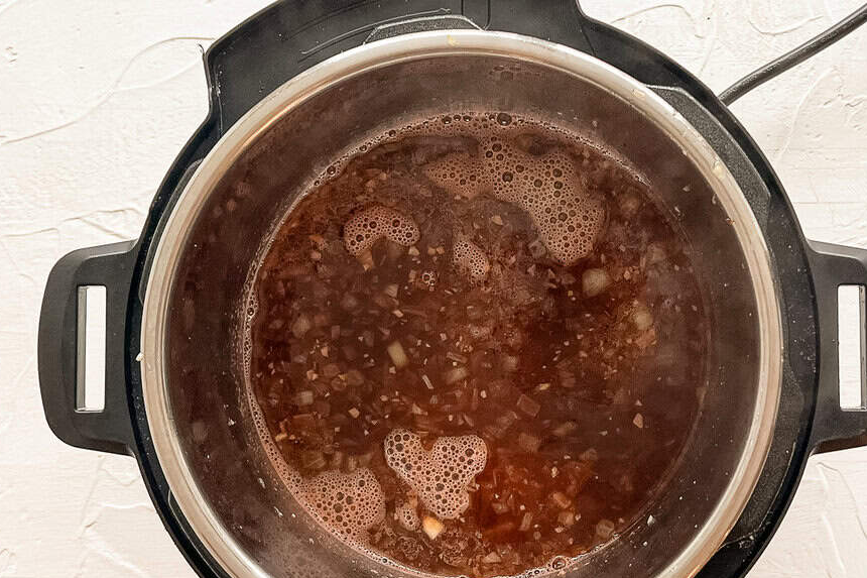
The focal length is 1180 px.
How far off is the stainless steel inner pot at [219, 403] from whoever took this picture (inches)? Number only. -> 19.5
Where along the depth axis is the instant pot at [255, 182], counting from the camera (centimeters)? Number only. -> 47.6
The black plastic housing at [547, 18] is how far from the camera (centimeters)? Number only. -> 44.8
